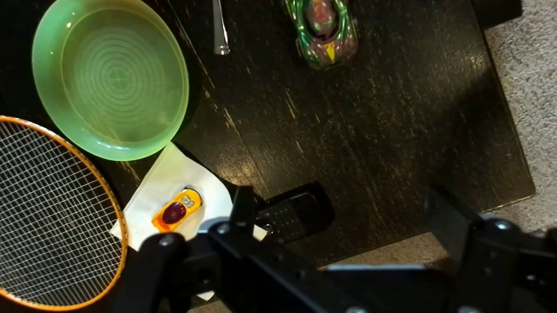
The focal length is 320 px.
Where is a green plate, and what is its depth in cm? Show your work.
Location: (113, 81)
Edge pixels: (34, 80), (188, 80)
Size in pixels = 188 − 34 = 154 px
True size ≈ 18.3 cm
Depth = focal length × true size ÷ size in pixels = 320 × 18.3 ÷ 154 = 38.0 cm
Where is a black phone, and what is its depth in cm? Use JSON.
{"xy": [300, 213], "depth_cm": 38.1}
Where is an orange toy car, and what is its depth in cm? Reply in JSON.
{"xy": [178, 211], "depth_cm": 39.8}
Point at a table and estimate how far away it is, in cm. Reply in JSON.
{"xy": [370, 130], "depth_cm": 34.6}
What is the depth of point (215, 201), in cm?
40.0
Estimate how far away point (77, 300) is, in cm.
48.5
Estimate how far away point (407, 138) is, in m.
0.342
